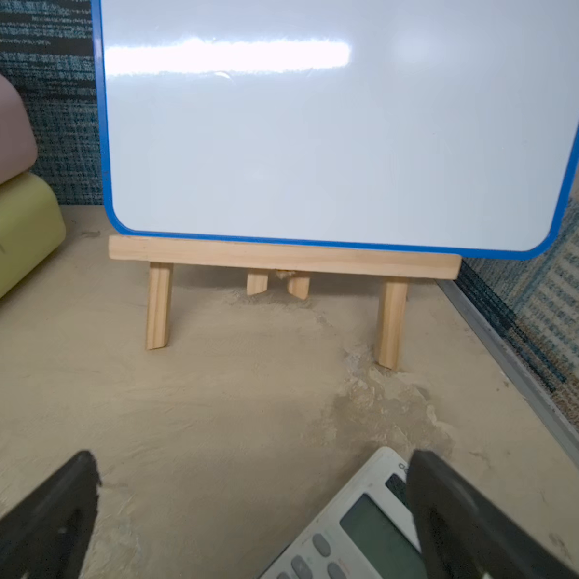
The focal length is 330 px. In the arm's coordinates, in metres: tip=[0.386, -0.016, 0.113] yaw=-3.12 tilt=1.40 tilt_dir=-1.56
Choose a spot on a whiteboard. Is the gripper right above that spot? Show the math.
Whiteboard: at (338, 124)
Where the gripper would land: below the image
Error right in the image ≈ 0.048 m
Error up in the image ≈ 0.171 m
Image right, in the arm's axes = (cos(yaw), sin(yaw)) = (cos(-3.12), sin(-3.12)) = (-1.000, -0.022)
Image up, in the arm's axes = (-sin(yaw), cos(yaw)) = (0.022, -1.000)
Move = error right * image right + error up * image up = 0.048 * (-1.000, -0.022) + 0.171 * (0.022, -1.000) = (-0.044, -0.172) m
Target = tip + move = (0.386, -0.016) + (-0.044, -0.172) = (0.342, -0.188) m
Length of the move = sqrt((-0.044)^2 + (-0.172)^2) = 0.178 m
Lined up (within 0.02 m)? 0.178 >= 0.02, so no
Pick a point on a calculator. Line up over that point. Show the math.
Calculator: at (356, 536)
Where the gripper would land: below the image
Error right in the image ≈ 0.055 m
Error up in the image ≈ 0.016 m
Image right, in the arm's axes = (cos(yaw), sin(yaw)) = (cos(-3.12), sin(-3.12)) = (-1.000, -0.022)
Image up, in the arm's axes = (-sin(yaw), cos(yaw)) = (0.022, -1.000)
Move = error right * image right + error up * image up = 0.055 * (-1.000, -0.022) + 0.016 * (0.022, -1.000) = (-0.055, -0.017) m
Target = tip + move = (0.386, -0.016) + (-0.055, -0.017) = (0.331, -0.033) m
Length of the move = sqrt((-0.055)^2 + (-0.017)^2) = 0.058 m
Lined up before moving (within 0.02 m)? 0.058 >= 0.02, so no
